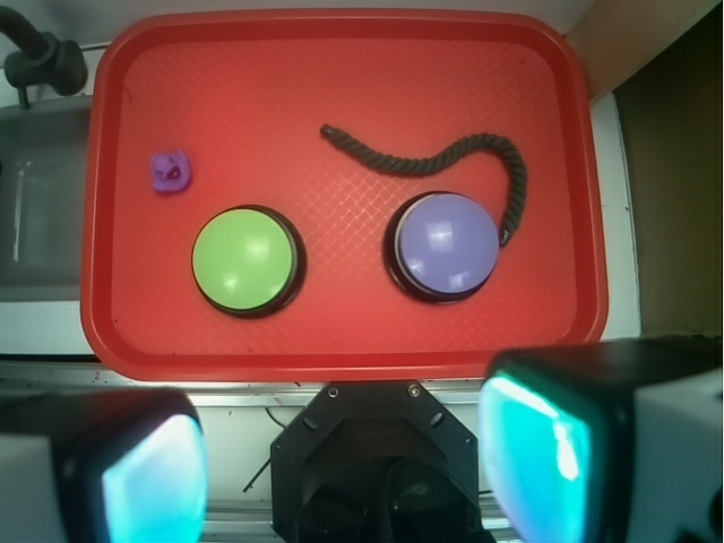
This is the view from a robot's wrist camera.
The distance between the lens and the spot at (324, 136) is 0.301 m.
The spot at (39, 242) has a depth from the camera of 0.321 m.
In this image, the depth of the spot at (692, 82) is roughly 0.224 m.
The distance separating the spot at (177, 191) and the spot at (427, 50) is roughly 0.240 m.
The spot at (691, 104) lies at roughly 0.229 m from the camera.
The camera is separated from the spot at (177, 191) by 0.297 m.
The spot at (427, 50) appears at a camera distance of 0.308 m.
Straight-line distance, the spot at (39, 242) to the spot at (692, 82): 0.538 m.
